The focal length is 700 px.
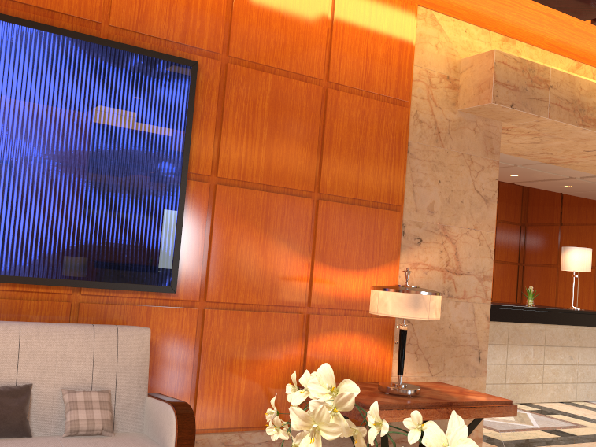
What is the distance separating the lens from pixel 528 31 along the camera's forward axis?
6146 mm

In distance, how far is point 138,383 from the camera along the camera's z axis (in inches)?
152

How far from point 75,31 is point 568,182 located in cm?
811

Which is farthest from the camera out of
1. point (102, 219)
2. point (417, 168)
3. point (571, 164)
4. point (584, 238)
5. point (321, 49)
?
point (584, 238)

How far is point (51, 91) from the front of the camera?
12.7 ft

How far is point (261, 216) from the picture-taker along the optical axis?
15.2 ft

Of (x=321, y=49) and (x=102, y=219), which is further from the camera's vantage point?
(x=321, y=49)

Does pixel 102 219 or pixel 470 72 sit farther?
pixel 470 72

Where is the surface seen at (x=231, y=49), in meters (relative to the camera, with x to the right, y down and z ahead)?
(-0.43, -1.14, 4.54)

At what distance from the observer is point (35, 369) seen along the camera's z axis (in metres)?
3.55

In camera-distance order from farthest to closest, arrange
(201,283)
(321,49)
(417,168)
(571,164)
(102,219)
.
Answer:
(571,164) > (417,168) > (321,49) > (201,283) > (102,219)

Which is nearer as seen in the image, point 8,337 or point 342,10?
point 8,337

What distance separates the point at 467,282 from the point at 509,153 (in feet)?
7.13

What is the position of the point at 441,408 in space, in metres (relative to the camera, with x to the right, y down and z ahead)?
(0.87, 1.13, 4.29)

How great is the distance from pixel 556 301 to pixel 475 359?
8506 mm

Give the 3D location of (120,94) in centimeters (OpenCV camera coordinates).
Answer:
(-105, -77, 408)

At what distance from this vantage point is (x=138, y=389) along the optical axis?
385cm

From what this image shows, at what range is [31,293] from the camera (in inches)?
152

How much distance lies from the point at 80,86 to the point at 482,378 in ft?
12.8

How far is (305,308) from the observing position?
15.9 feet

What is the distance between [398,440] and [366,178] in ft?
6.53

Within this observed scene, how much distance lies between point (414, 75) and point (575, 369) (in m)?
5.27

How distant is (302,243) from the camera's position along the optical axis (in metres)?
4.81
